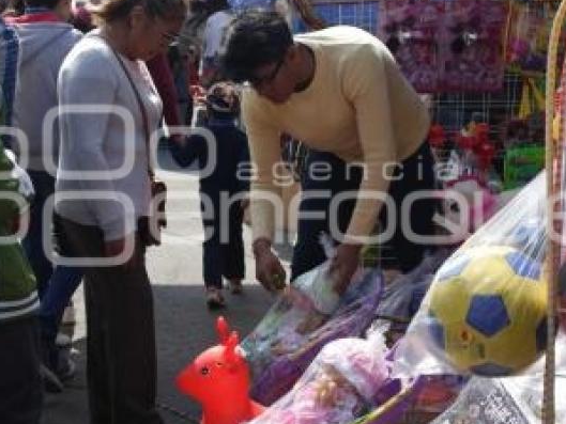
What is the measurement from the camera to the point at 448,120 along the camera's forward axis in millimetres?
5045

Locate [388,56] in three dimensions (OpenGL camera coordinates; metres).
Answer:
(0.37, 0.54, -3.57)

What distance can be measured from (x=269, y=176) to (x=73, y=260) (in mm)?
783

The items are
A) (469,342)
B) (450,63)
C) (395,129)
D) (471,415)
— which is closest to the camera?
(469,342)

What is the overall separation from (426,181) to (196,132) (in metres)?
1.84

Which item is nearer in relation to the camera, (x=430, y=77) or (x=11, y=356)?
(x=11, y=356)

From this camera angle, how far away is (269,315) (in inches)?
156

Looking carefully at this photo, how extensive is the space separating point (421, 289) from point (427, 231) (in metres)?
0.32

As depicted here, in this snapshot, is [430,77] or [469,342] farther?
[430,77]

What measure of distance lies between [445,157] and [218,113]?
4.20 ft

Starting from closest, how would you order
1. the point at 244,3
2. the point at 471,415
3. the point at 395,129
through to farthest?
the point at 471,415 < the point at 395,129 < the point at 244,3

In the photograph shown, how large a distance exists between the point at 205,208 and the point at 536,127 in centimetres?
192

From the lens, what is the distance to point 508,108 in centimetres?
508

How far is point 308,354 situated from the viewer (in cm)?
368

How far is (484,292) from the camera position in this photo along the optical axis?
2.39m

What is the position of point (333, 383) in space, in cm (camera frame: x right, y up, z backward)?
(15, -52, -315)

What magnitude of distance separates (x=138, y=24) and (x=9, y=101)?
56 centimetres

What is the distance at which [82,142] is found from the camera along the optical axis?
10.9ft

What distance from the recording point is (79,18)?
298 inches

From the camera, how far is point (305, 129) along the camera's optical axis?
11.8 feet

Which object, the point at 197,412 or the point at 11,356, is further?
the point at 197,412

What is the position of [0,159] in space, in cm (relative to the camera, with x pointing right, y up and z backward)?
(-67, 12, -243)

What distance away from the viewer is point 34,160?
170 inches
